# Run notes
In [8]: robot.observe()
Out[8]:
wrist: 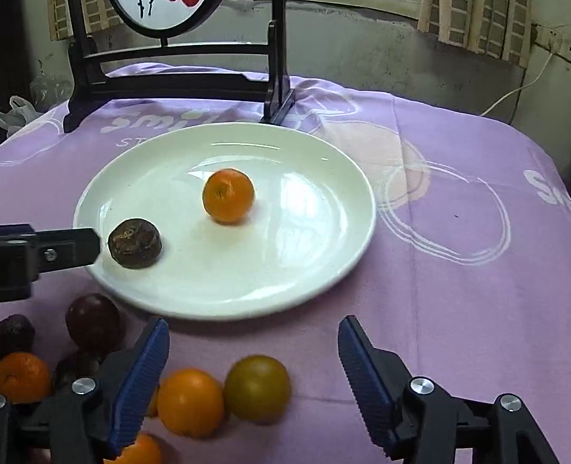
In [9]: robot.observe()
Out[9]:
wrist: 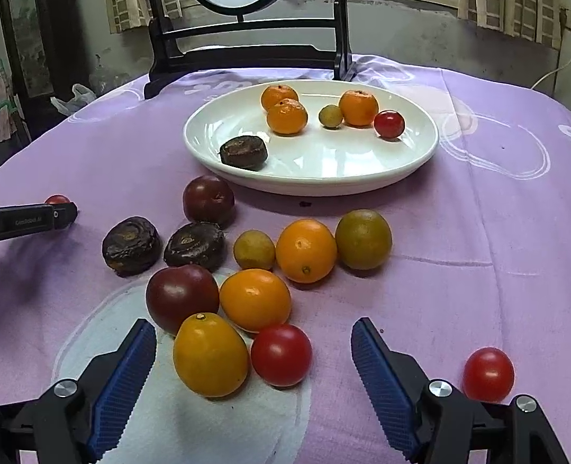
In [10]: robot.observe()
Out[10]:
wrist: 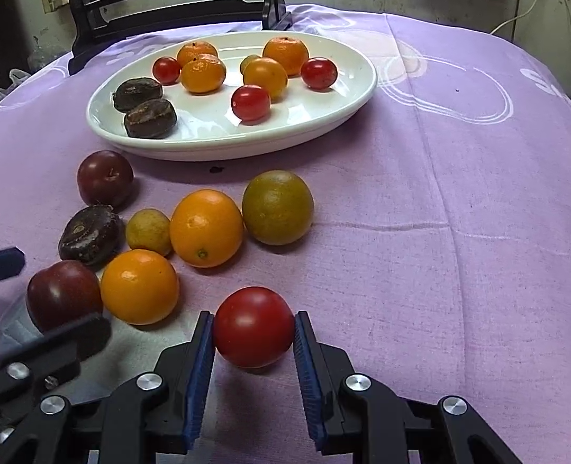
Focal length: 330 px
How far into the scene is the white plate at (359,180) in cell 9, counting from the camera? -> Around 22.0 centimeters
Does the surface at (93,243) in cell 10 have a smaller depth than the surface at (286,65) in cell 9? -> Yep
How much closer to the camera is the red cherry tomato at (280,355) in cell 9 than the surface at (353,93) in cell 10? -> 10.6 centimeters
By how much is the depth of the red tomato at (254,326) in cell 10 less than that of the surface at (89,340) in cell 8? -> 6.2 centimeters
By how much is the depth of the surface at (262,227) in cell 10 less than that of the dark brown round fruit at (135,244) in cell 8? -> 6.4 centimeters
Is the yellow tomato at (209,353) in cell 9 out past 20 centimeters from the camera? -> Nope
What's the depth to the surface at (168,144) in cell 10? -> Around 17.5 centimeters
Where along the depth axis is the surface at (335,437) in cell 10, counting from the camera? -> Around 6.3 centimeters
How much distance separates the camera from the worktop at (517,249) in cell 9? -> Around 20.4 centimeters
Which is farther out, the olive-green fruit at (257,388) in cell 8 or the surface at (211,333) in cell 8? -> The surface at (211,333) in cell 8
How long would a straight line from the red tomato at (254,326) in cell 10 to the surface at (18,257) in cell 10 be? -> Around 14.9 centimeters
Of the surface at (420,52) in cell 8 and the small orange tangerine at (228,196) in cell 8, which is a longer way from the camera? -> The surface at (420,52) in cell 8
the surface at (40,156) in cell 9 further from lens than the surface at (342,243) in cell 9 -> Yep
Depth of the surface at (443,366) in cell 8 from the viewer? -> Around 18.8 centimeters
